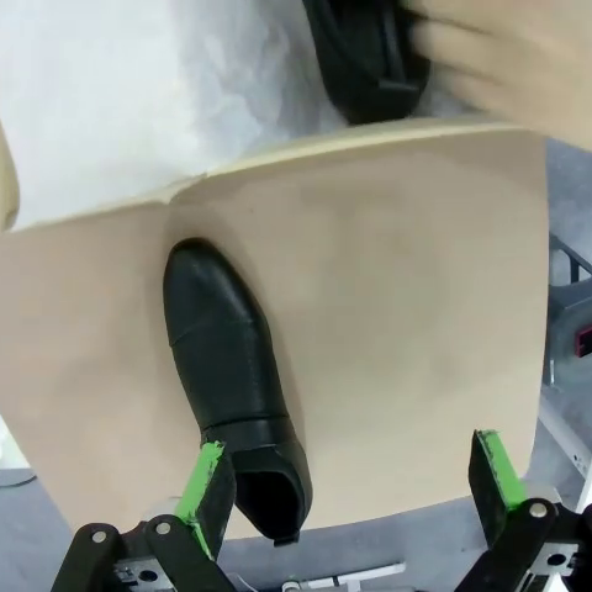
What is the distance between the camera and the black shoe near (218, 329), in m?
Roughly 0.331m.
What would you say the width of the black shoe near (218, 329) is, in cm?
Roughly 7.7cm.
